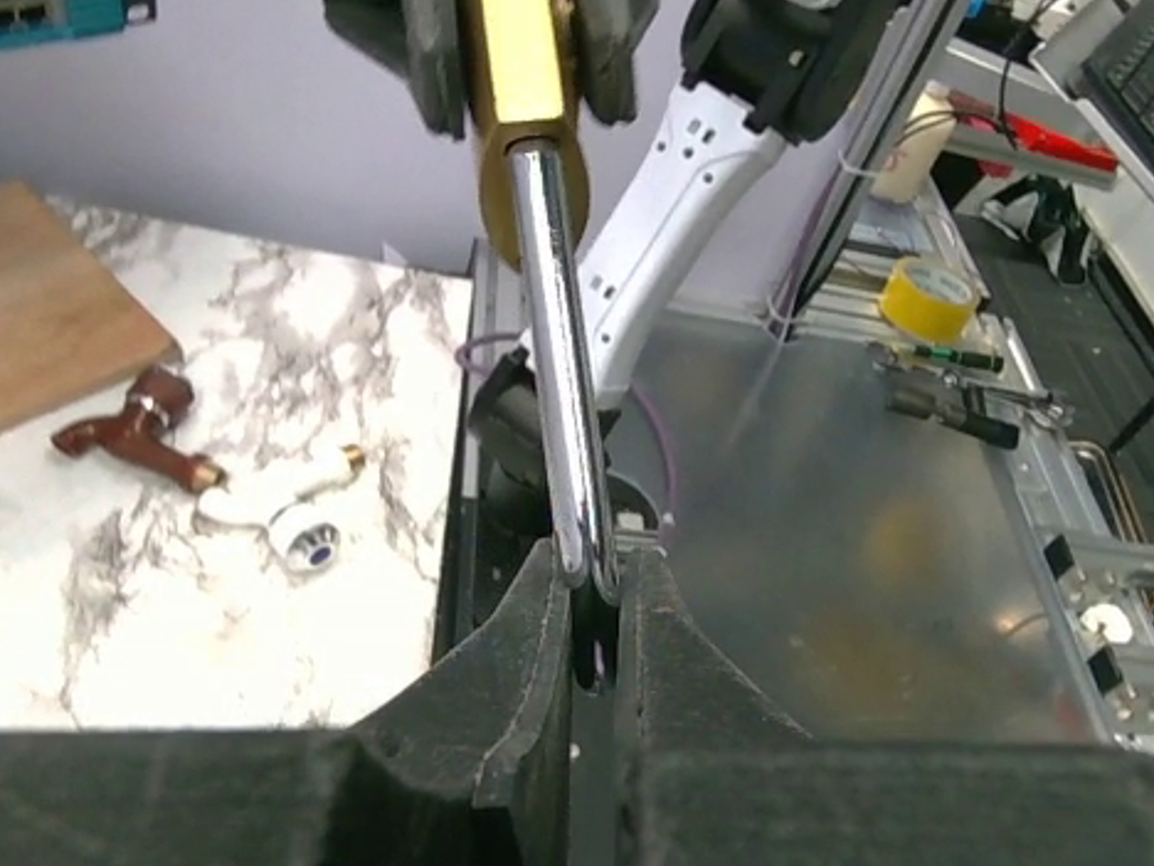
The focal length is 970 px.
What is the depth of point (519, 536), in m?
0.680
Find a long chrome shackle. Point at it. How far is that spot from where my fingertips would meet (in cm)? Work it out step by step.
Where the fingertips would meet: pixel (606, 570), depth ≈ 14.9 cm
Long chrome shackle: pixel (556, 339), depth ≈ 12.3 cm
Forward = object depth - fingertip depth = 12.3 - 14.9 = -2.6 cm
Right of the fingertips ≈ -0.5 cm
Down from the fingertips ≈ -3.3 cm
Total distance = √(forward² + right² + down²) = √((-2.6)² + (-0.5)² + (-3.3)²) = 4.2 cm
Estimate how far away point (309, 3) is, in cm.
70.6
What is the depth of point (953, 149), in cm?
128.3
